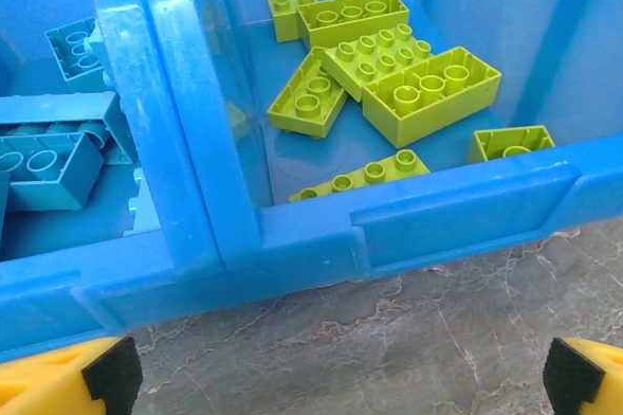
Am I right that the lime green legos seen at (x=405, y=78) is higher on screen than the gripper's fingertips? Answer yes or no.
Yes.
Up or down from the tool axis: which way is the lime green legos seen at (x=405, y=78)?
Up.
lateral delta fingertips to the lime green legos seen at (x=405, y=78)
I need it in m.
0.033 meters to the right.
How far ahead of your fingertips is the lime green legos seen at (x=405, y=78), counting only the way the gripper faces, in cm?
15.1 centimeters.
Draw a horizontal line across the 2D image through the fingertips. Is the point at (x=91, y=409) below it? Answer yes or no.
Yes.
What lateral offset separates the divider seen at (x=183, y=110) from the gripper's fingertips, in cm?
3.9 centimeters to the left.
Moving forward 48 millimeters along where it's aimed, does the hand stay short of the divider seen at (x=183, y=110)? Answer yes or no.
No.
